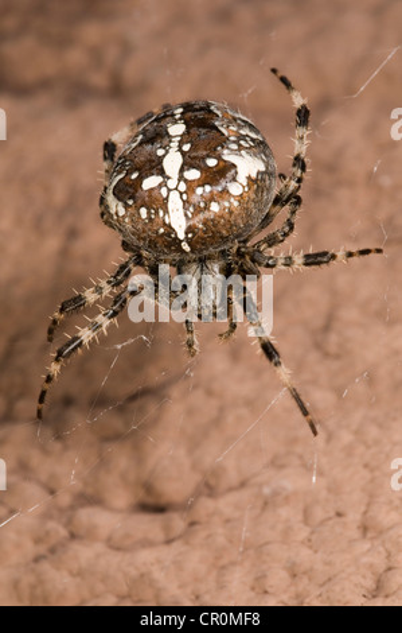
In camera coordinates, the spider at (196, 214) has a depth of 7.3 cm.
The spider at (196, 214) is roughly 2.3 cm across.
